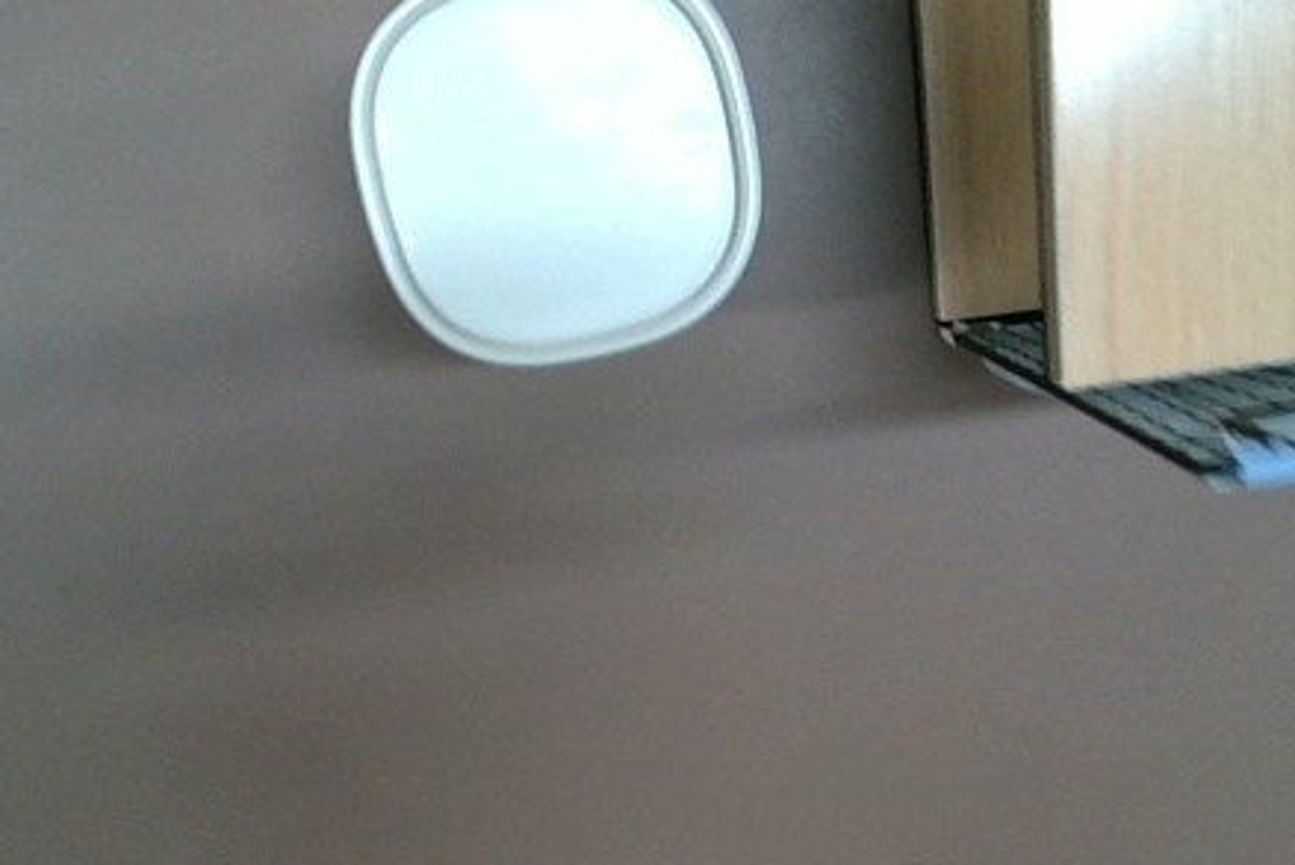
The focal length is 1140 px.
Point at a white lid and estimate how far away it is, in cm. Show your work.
Pixel: (550, 104)
Edges: (364, 195), (749, 118)
Apparent span = √((749 - 364)² + (195 - 118)²) = 393 px
Actual span ≈ 13.0 cm
Distance from the camera = focal length · actual span / apparent span = 1140 · 13.0 / 393 = 37.7 cm
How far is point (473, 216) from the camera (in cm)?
37.8
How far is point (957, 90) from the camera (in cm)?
48.4
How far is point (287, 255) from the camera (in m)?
0.52
